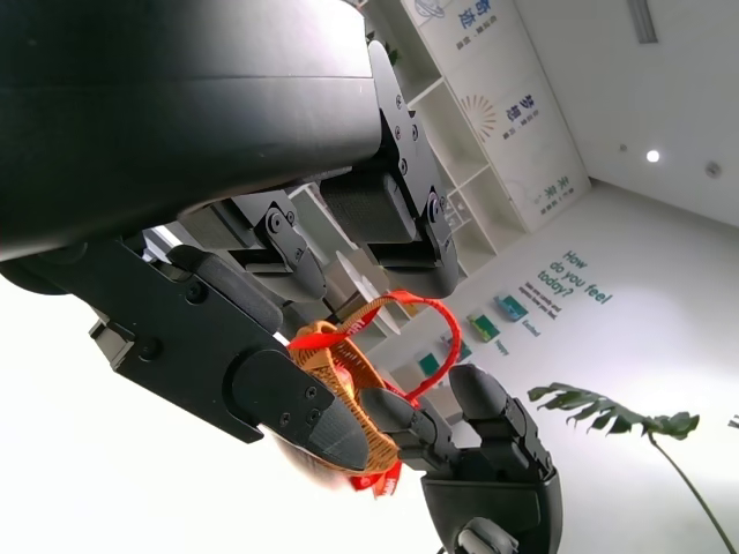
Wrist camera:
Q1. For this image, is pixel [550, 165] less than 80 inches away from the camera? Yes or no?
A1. No

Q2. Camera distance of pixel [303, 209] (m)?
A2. Roughly 4.052 meters

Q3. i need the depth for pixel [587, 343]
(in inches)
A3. Roughly 122.4 inches

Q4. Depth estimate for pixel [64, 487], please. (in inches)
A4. Roughly 9.8 inches

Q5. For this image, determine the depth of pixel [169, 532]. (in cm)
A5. Roughly 28.7 centimeters

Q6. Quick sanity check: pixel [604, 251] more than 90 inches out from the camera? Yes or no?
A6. Yes

